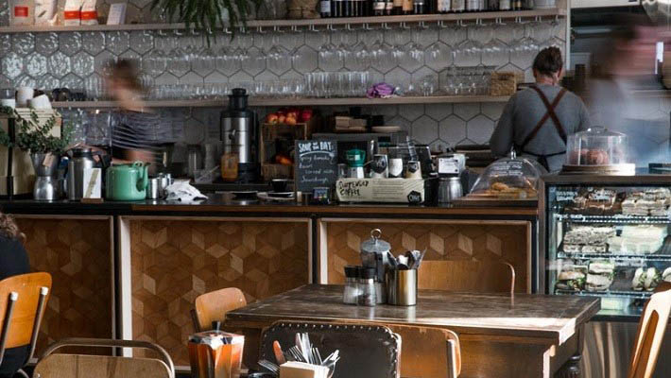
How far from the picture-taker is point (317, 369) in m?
2.21

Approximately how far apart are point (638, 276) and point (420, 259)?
5.20 feet

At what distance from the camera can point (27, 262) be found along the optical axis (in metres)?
4.30

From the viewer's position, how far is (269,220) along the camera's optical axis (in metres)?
5.12

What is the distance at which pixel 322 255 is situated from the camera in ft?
16.7

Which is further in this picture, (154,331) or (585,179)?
(154,331)

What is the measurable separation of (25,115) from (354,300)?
312 cm

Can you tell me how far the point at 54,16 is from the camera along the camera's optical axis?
8.48 metres

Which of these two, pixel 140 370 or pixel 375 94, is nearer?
pixel 140 370

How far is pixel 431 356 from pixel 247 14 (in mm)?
5503

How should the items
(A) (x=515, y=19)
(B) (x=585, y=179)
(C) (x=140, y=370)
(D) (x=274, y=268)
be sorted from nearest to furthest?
(C) (x=140, y=370) → (B) (x=585, y=179) → (D) (x=274, y=268) → (A) (x=515, y=19)

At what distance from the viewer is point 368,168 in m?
5.53

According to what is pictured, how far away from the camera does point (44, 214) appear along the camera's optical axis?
545 centimetres

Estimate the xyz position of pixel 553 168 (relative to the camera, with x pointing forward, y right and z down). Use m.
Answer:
(6.23, 1.28, -0.12)

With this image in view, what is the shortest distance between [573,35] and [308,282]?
3444mm

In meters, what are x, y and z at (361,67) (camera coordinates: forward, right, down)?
(7.86, 0.19, -0.90)

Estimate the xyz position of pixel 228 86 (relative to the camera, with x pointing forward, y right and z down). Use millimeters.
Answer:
(8055, -818, -782)

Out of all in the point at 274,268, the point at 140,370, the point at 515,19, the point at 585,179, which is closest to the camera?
the point at 140,370

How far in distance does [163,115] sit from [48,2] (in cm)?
133

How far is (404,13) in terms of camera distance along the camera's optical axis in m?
7.56

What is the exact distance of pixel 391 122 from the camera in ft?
25.9

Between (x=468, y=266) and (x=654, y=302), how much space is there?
3.31 feet

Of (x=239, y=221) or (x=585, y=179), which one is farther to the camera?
(x=239, y=221)
